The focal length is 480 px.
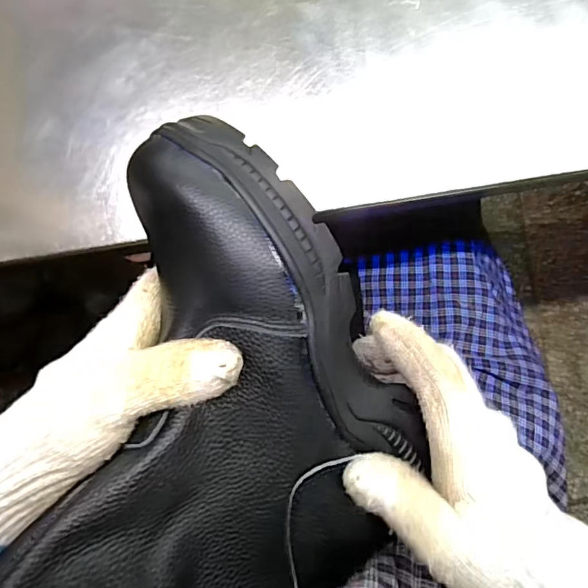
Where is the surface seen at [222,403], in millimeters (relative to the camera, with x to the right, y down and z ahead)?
(-32, 52, 250)

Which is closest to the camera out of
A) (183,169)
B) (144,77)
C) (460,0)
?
(183,169)

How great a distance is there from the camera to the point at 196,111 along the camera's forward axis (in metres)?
0.342

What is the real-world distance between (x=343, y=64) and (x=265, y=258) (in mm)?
172

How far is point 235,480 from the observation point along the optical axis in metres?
0.249

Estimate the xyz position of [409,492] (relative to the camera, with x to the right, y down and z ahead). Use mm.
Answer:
(59, 95, 239)

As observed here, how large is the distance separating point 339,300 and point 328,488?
9.4 cm

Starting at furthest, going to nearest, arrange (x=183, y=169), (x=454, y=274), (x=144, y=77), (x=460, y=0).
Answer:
(x=454, y=274) > (x=144, y=77) > (x=460, y=0) > (x=183, y=169)

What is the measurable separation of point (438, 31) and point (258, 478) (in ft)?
0.988

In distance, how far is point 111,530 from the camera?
23.1 cm

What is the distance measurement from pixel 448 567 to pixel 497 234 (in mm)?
877

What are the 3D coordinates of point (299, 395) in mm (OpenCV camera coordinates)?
(5, 49, 247)

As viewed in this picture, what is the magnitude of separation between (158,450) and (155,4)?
0.992 ft

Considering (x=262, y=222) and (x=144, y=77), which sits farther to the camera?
(x=144, y=77)

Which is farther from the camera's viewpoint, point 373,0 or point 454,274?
point 454,274

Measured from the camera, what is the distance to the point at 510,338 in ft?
1.493

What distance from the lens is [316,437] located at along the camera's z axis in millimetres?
248

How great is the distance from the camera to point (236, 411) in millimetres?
250

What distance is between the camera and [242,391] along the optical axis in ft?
0.818

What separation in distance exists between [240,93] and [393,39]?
115 mm

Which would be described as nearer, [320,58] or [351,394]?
[351,394]

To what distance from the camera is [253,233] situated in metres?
0.242

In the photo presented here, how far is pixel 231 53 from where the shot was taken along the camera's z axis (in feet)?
1.099
